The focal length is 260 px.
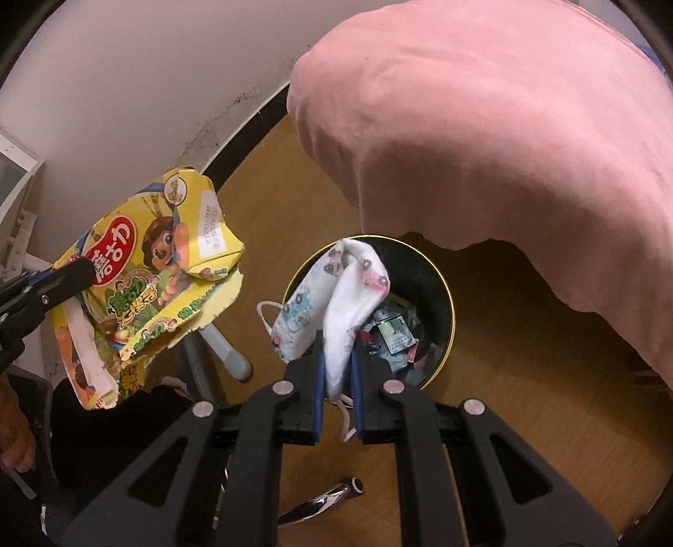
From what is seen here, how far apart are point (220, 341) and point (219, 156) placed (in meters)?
0.624

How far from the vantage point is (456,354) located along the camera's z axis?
19.24 inches

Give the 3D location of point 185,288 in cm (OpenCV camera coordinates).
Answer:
(-8.8, 0.7, 13.2)

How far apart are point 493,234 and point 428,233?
0.089 m

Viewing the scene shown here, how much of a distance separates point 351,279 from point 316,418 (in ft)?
0.213

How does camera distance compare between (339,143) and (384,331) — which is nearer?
(339,143)

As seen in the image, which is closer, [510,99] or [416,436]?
[416,436]

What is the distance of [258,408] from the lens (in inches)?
2.68

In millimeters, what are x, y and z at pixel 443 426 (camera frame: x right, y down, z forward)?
(33, 46, 65)

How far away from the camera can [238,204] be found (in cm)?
78.8

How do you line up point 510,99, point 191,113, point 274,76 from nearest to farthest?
point 510,99 < point 191,113 < point 274,76

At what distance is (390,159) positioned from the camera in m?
0.238

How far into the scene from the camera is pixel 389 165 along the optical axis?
24.6cm

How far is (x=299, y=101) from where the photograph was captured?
0.307 m

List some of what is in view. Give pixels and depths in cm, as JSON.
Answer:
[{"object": "pink bed", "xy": [504, 126], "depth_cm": 15.7}, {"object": "torn yellow snack box", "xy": [147, 269], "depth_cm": 13.0}, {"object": "patterned face mask", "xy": [336, 294], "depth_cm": 11.6}, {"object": "round black bin", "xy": [442, 290], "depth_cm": 31.8}]

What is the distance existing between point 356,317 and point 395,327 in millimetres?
411

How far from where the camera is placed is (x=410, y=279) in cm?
43.2

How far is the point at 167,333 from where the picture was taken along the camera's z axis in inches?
4.54
